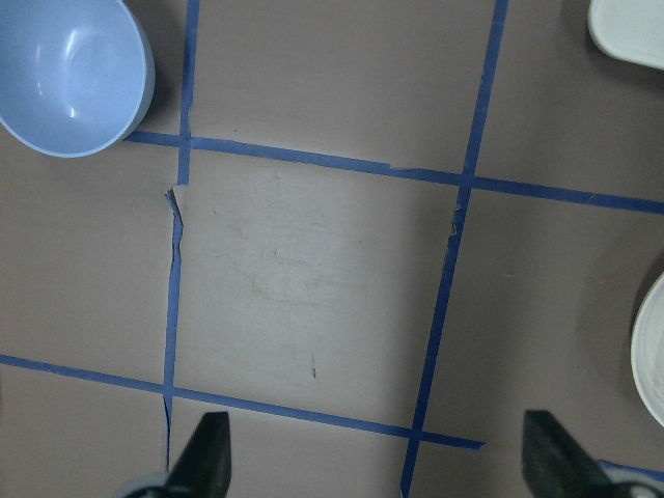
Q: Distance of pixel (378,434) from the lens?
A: 45.5 cm from the camera.
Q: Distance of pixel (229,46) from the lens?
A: 39.3 cm from the camera.
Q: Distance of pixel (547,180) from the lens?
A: 39.2 cm from the camera.
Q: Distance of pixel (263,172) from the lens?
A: 41.3 cm from the camera.
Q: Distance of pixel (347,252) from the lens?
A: 42.1 cm from the camera.
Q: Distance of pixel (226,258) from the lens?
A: 43.2 cm from the camera.
